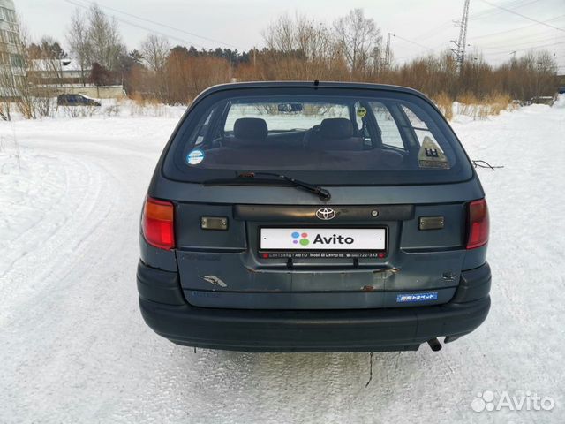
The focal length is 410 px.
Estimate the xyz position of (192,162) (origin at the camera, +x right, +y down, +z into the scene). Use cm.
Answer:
(-46, -25, 209)

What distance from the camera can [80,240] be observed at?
467cm

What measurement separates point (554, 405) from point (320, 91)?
7.12 feet

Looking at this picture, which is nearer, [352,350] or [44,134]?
[352,350]

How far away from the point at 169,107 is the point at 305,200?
27.0m

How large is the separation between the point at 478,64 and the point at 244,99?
1294 inches

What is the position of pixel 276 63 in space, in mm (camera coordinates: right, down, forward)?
(-330, -8550, 23688)

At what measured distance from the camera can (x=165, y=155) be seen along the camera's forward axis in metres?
2.19

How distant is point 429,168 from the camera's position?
2.08 m

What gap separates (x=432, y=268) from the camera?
201cm

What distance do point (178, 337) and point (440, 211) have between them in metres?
1.43

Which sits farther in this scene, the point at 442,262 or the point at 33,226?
the point at 33,226

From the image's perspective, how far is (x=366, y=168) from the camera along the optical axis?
2.05m

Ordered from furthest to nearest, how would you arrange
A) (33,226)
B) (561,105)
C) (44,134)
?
1. (561,105)
2. (44,134)
3. (33,226)

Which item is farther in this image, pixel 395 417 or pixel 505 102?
pixel 505 102

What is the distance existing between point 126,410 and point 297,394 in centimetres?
93

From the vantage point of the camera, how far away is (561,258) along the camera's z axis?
4.09 m

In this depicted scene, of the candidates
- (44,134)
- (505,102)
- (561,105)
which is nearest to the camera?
(44,134)

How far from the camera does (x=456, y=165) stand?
213 centimetres

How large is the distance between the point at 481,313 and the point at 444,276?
1.08 ft

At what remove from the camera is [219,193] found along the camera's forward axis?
1.92 meters

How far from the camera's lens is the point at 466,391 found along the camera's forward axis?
2363 millimetres

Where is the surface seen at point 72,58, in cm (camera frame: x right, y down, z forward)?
(-3243, -2369, 6375)
